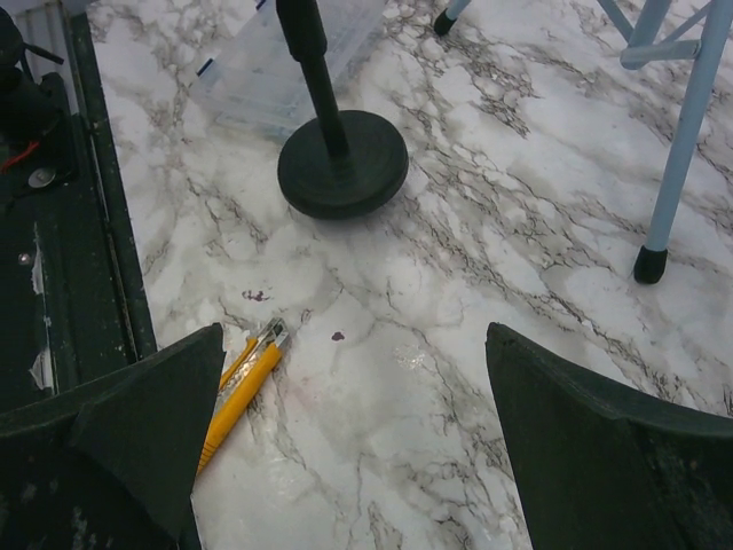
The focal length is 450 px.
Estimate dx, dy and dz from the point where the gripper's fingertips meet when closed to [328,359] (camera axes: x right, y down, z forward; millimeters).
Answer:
(-26, 42, 196)

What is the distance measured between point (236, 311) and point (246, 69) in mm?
280

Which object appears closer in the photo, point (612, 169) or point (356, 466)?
point (356, 466)

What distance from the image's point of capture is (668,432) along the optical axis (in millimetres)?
59

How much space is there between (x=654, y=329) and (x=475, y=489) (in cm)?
17.4

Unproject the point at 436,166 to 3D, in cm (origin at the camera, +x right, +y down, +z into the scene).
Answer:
(6.3, -10.4, 42.0)

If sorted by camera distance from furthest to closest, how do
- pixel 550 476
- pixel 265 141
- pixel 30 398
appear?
pixel 265 141
pixel 30 398
pixel 550 476

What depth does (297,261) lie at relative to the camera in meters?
0.391

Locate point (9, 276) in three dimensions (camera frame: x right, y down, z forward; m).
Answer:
(-0.344, -0.002, 0.423)

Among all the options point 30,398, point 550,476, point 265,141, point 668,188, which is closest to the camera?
point 550,476

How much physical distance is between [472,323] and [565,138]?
0.209m

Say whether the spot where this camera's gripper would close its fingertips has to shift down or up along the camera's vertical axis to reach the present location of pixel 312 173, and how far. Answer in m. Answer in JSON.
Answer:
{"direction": "up", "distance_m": 0.105}

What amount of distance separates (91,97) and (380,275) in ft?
1.483

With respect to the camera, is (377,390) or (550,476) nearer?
(550,476)

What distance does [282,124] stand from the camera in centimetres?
43.1

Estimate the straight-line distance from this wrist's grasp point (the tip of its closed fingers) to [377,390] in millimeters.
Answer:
190

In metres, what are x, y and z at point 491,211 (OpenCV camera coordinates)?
(0.106, -0.058, 0.389)

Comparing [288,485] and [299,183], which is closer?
[288,485]

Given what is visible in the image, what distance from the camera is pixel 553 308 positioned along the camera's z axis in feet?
1.116

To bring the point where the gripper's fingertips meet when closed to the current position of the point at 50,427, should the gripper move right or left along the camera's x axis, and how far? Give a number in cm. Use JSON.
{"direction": "left", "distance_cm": 4.6}

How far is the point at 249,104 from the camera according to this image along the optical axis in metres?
0.454

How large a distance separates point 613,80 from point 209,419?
1.596ft

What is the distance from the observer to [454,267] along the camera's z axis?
368 millimetres

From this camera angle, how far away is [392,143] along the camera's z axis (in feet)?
1.206

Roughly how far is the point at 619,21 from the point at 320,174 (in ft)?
0.986

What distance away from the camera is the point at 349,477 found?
0.994ft

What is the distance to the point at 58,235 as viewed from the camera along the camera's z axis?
442mm
